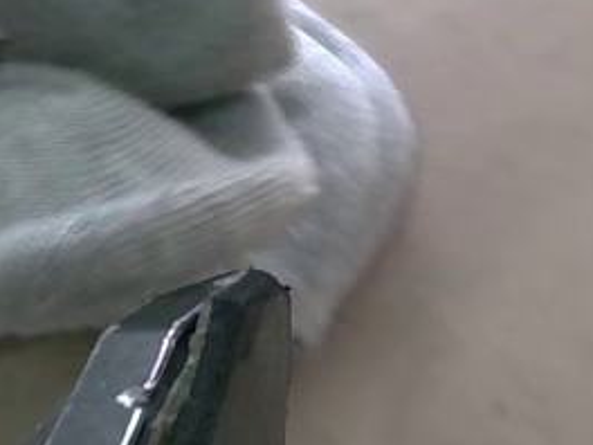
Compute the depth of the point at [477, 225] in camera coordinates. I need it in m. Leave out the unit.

0.160

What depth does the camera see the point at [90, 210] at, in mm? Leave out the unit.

113

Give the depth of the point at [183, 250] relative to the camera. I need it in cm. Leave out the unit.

11.5

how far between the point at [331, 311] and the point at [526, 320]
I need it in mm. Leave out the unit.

34

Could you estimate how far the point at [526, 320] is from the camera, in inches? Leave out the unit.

5.9

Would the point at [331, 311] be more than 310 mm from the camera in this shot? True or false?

false

